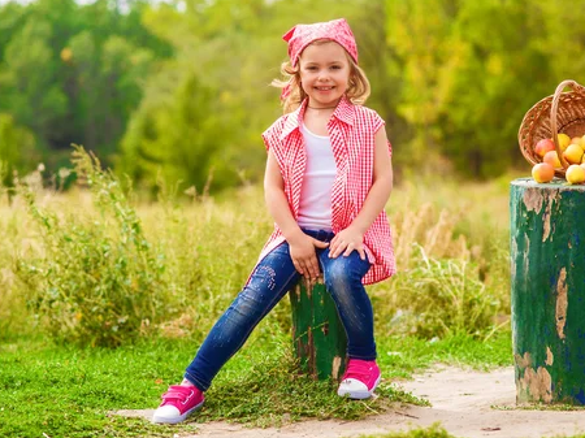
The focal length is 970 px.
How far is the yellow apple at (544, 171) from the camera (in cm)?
466.4
